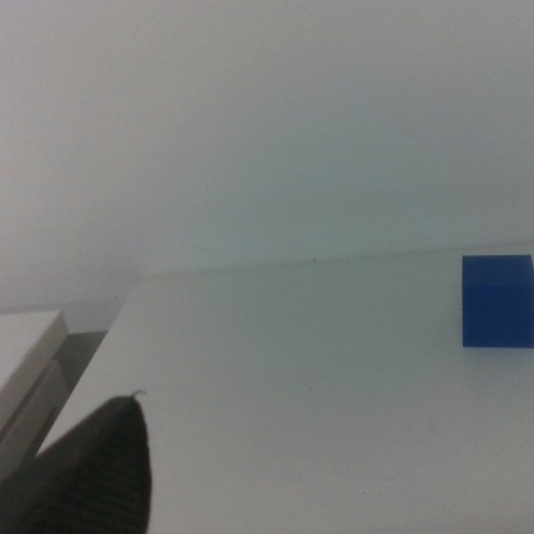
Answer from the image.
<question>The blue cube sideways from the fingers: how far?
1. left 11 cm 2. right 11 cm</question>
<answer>2.</answer>
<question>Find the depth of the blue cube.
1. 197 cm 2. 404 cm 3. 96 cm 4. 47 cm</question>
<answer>4.</answer>
